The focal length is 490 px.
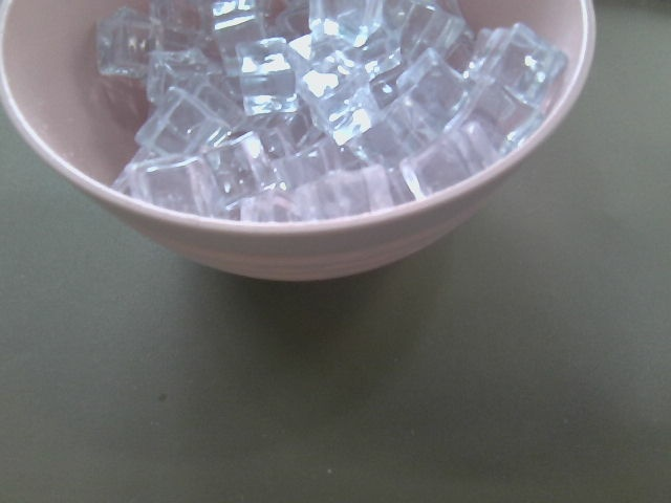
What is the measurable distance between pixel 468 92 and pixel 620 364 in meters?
0.13

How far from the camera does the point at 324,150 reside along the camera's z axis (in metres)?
0.18

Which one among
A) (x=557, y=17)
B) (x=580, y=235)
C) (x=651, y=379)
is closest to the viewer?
(x=557, y=17)

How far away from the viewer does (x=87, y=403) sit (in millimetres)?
195

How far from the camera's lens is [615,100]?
27.3 cm

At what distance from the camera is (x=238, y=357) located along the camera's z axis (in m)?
0.20

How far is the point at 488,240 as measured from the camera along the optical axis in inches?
9.08

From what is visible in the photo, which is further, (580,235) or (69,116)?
(580,235)

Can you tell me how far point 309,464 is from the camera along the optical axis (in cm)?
18.4

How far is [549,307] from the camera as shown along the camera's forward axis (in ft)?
0.70

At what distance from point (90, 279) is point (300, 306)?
9.7 centimetres

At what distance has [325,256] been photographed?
0.14m

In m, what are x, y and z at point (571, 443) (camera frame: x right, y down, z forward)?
(0.091, 0.073, 0.187)

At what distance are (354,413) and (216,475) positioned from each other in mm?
57

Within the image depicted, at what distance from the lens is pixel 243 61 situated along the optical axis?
0.668 ft

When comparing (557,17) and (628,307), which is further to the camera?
(628,307)

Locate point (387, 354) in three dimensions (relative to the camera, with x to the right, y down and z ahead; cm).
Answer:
(2.1, 4.2, 20.4)

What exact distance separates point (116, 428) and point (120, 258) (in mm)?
77

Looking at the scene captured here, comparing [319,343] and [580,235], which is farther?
[580,235]

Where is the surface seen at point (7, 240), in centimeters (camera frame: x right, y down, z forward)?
(-15.6, -0.7, 23.2)

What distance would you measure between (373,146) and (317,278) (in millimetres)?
53

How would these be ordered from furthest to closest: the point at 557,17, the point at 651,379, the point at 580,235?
the point at 580,235 → the point at 651,379 → the point at 557,17

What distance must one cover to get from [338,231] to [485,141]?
0.07m
